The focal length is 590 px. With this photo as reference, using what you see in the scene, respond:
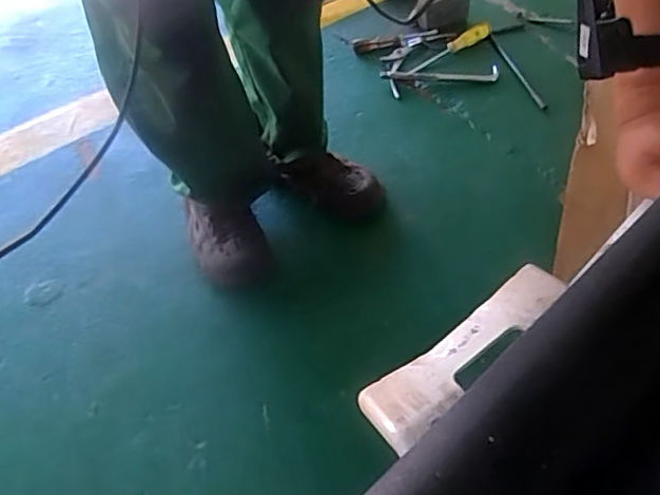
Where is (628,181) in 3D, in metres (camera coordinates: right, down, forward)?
(0.194, -0.043, 0.366)

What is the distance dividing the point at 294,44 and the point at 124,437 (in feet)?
1.867

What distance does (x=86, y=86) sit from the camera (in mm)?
1305

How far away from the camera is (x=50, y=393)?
2.925 ft

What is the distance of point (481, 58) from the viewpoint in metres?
1.215

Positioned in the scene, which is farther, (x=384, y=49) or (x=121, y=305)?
(x=384, y=49)

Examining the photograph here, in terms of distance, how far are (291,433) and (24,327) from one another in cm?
45.1

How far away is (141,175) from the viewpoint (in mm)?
1112

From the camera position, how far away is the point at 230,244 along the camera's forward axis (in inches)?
36.74

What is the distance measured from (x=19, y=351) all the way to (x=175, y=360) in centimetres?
24.2

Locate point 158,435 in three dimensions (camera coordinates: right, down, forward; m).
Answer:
(-0.217, 0.239, 0.820)

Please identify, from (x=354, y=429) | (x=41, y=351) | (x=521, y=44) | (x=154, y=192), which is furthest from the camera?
(x=521, y=44)

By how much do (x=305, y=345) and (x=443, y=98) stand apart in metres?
0.578

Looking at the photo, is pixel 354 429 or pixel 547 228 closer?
pixel 354 429

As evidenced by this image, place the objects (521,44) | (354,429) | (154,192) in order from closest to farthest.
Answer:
(354,429) → (154,192) → (521,44)

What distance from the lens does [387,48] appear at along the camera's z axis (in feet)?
4.126

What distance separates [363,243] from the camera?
0.972 m

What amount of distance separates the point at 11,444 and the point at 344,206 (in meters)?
0.571

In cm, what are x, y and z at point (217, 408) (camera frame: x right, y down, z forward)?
(-14.6, 21.2, 83.5)

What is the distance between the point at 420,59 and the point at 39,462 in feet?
3.164

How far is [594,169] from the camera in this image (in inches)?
38.00

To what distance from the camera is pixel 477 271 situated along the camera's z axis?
0.923 meters
